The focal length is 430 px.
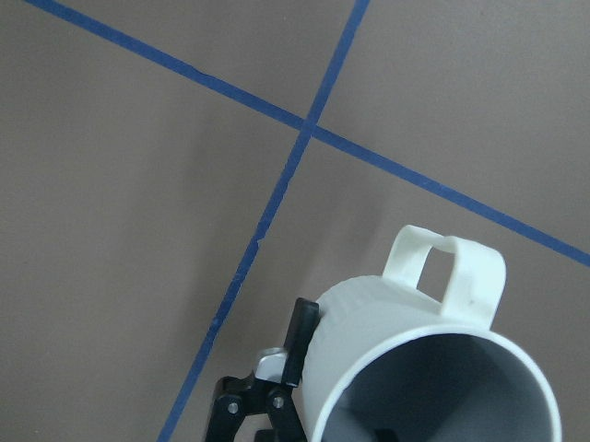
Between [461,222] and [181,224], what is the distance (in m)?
0.23

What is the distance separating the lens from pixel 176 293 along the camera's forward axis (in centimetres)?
36.5

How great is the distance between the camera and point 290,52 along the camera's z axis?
13.21 inches

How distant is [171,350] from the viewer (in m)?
0.37

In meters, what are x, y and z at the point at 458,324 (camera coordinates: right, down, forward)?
(0.062, 0.038, 0.163)

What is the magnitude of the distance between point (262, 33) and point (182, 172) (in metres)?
0.13

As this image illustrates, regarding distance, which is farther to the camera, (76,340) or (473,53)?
(76,340)

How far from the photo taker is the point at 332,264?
366 mm

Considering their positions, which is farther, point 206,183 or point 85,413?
point 85,413

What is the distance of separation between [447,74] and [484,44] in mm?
36

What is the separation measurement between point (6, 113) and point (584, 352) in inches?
20.95

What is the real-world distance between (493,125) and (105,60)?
313mm

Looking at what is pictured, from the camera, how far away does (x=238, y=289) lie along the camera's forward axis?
0.37 m

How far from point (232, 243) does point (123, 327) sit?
0.12 m

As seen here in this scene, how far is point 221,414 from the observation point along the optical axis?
0.19 m

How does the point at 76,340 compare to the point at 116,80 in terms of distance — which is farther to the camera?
the point at 76,340

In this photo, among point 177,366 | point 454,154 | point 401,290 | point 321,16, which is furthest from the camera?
point 177,366

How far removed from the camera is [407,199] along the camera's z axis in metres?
0.36

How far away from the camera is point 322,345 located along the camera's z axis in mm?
184

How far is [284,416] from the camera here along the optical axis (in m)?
0.18

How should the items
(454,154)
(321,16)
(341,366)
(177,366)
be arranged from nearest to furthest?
(341,366) → (321,16) → (454,154) → (177,366)

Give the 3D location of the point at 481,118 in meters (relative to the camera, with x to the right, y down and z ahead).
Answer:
(0.151, -0.086, 0.349)

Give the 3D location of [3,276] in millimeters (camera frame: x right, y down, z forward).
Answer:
(-245, 45, 358)
